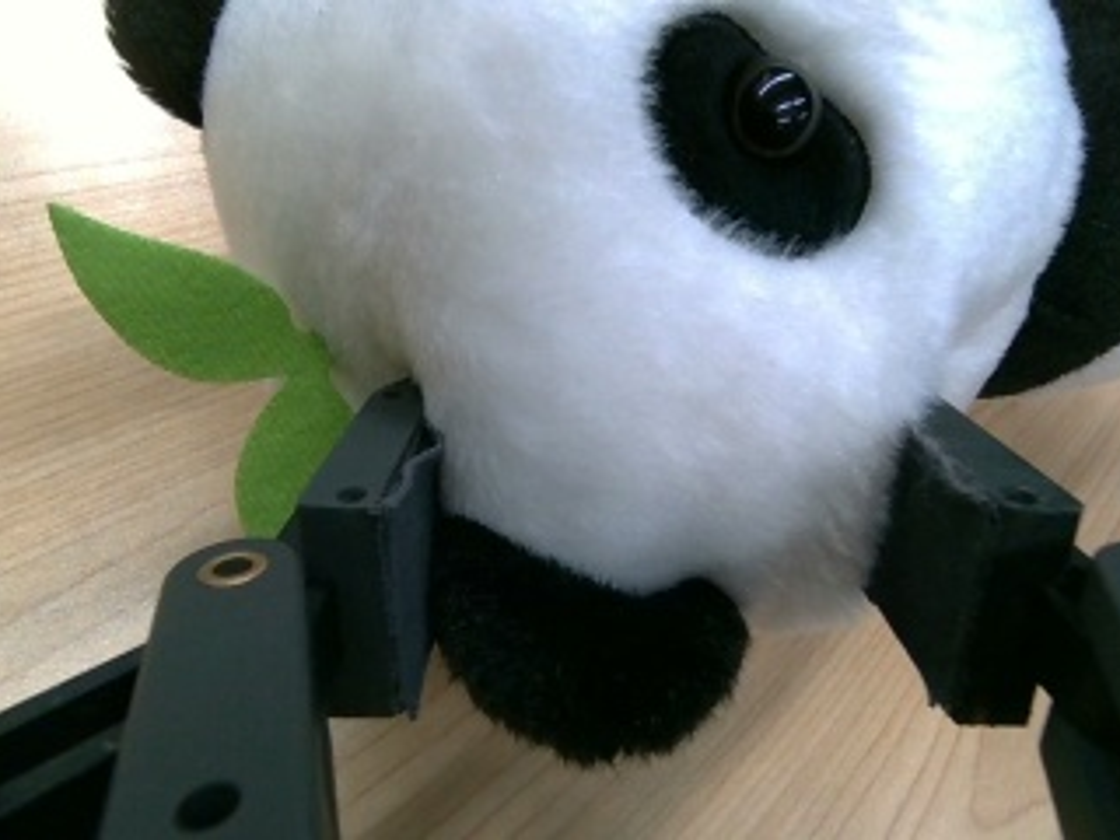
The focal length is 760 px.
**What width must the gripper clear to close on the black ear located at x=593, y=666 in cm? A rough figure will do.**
2 cm

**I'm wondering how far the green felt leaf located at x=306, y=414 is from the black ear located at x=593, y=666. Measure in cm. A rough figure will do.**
5 cm

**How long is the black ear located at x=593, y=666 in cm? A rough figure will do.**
4 cm

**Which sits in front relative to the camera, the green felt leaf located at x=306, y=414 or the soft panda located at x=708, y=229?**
the soft panda

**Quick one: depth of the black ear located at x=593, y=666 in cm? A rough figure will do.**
9 cm

